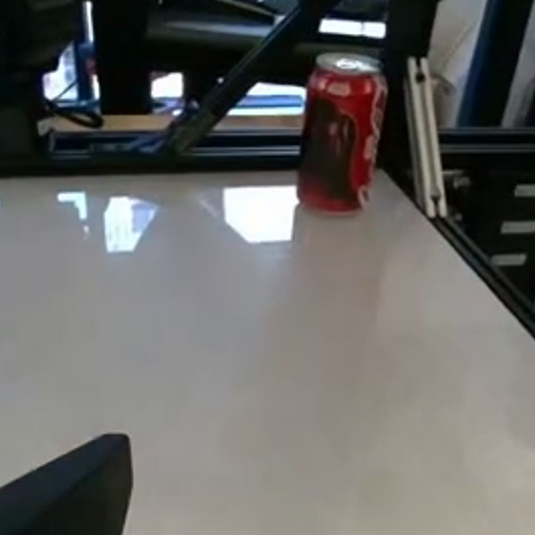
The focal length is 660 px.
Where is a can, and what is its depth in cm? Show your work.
Position in the image: (348, 83)
Edge pixels: (332, 212), (351, 54)
Size in pixels = sqrt((351 - 332)**2 + (212 - 54)**2) = 159 px
True size ~ 12.7 cm
Distance = focal length * true size / size in pixels = 660 * 12.7 / 159 = 52.7 cm
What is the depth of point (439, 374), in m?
0.407
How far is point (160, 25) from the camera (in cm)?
84.9
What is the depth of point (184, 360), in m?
0.400
